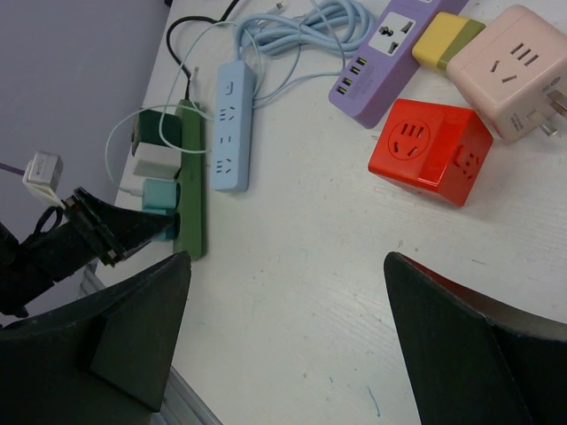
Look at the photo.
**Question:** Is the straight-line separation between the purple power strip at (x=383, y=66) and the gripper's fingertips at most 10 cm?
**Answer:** no

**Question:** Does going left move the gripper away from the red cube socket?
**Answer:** yes

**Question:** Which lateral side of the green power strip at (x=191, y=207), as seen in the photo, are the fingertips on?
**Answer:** right

